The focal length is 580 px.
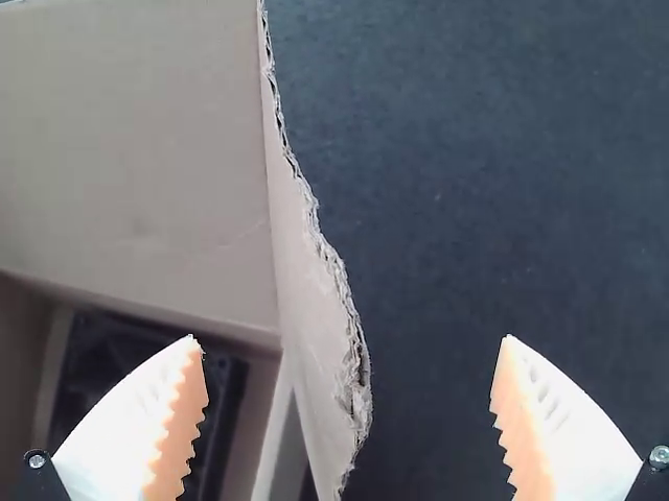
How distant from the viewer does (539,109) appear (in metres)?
0.32

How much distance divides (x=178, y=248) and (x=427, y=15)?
251 millimetres

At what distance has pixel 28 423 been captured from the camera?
0.908ft

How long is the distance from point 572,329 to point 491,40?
191 millimetres

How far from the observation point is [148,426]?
4.22 inches

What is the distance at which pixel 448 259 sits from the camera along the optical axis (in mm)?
296

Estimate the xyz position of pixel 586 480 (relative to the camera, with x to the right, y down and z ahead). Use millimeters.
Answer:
(45, 40, 90)

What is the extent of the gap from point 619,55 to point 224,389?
0.33 metres

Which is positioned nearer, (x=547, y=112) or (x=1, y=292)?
(x=1, y=292)

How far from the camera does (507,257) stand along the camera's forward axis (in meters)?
0.29

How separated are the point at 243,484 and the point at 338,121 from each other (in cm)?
20.8

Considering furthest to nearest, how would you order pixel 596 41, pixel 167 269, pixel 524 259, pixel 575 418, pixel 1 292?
pixel 596 41
pixel 524 259
pixel 1 292
pixel 167 269
pixel 575 418

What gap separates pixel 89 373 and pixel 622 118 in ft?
1.13

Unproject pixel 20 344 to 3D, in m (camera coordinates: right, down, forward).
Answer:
(-0.177, 0.045, 0.267)

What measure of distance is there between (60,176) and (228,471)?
17.1 cm

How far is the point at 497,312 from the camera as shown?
286mm

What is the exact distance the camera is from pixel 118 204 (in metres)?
0.18

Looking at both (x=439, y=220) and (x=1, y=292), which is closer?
(x=1, y=292)

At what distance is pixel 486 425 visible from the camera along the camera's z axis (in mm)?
270

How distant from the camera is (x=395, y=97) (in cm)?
32.8

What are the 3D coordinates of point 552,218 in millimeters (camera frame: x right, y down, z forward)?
(116, -25, 299)

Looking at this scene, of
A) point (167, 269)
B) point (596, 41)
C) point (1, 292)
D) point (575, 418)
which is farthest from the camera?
point (596, 41)

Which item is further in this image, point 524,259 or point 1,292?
point 524,259
